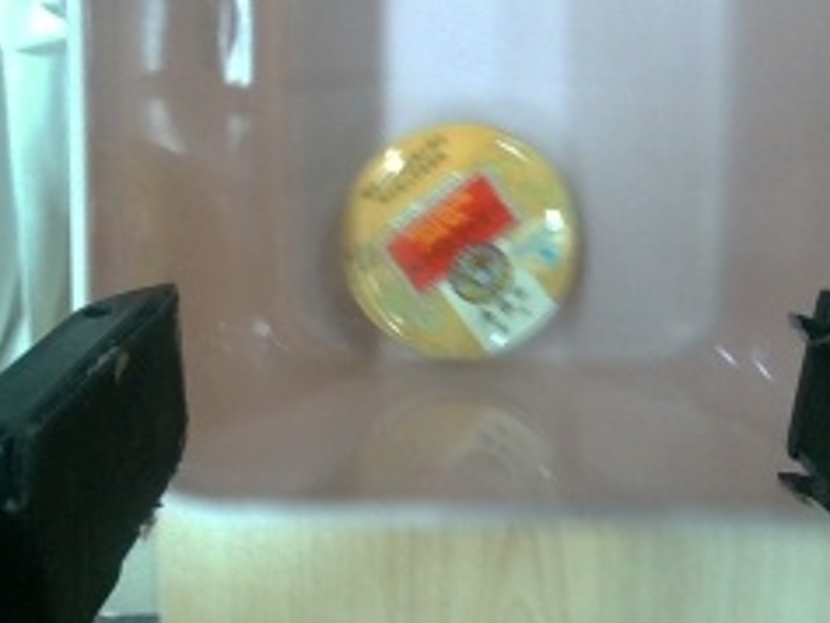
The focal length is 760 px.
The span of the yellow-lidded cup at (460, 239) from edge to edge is 3 in.
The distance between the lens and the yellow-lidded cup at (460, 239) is 10 in.
